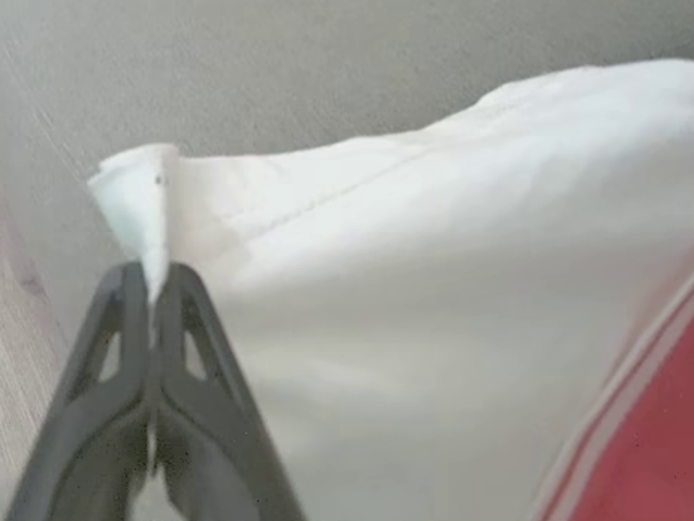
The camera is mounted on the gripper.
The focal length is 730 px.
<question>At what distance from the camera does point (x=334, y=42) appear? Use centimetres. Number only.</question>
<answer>51.4</answer>
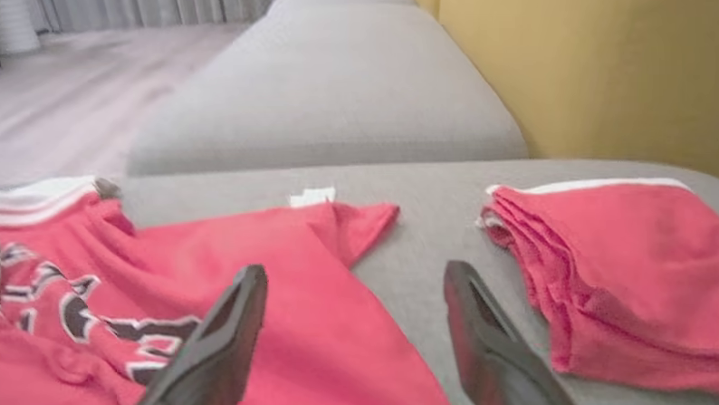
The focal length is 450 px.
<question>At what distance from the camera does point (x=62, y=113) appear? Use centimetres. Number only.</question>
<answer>176.6</answer>
